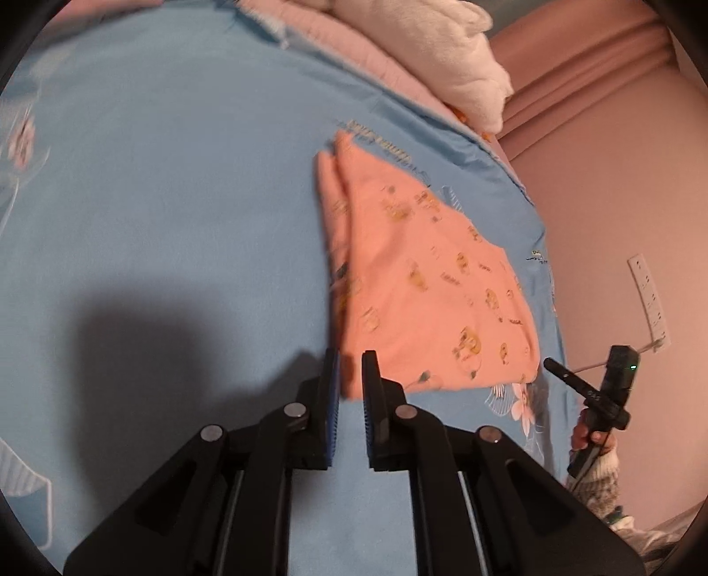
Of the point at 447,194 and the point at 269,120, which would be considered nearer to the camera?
the point at 269,120

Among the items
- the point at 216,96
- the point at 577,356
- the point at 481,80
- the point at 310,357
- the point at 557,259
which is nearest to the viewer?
the point at 310,357

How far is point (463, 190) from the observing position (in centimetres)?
46.9

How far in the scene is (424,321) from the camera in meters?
0.21

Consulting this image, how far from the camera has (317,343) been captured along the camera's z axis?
0.16 m

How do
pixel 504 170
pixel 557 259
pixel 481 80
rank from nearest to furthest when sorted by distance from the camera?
pixel 481 80, pixel 504 170, pixel 557 259

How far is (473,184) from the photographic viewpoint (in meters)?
0.50

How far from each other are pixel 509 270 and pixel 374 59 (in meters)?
0.43

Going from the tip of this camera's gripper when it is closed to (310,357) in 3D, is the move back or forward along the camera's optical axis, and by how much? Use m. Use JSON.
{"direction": "forward", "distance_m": 0.025}

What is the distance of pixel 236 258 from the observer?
14.9 cm

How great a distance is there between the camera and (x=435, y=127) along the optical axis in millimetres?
417

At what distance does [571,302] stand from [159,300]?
1449 millimetres

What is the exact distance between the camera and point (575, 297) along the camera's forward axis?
3.227ft

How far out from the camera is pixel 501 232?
53.7 centimetres

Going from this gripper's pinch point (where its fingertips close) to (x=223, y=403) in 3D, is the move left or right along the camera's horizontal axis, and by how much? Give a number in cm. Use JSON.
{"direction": "left", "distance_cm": 6.4}

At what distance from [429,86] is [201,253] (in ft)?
1.73

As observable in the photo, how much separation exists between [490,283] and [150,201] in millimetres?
367

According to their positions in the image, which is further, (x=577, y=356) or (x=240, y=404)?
(x=577, y=356)

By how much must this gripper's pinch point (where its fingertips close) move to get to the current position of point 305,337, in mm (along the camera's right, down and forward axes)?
(-29, -6, 28)

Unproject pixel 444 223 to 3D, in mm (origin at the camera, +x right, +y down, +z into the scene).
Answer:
(107, -78, 304)

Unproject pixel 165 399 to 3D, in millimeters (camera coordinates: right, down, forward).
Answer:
(-88, 51, 96)

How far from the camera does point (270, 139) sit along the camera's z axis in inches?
8.05

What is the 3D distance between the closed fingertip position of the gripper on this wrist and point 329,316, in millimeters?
52

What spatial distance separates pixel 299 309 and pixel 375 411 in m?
0.10

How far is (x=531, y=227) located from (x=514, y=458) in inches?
31.97

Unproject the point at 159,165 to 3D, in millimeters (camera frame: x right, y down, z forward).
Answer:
(-128, -81, 130)

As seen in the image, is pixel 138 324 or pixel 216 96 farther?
pixel 216 96
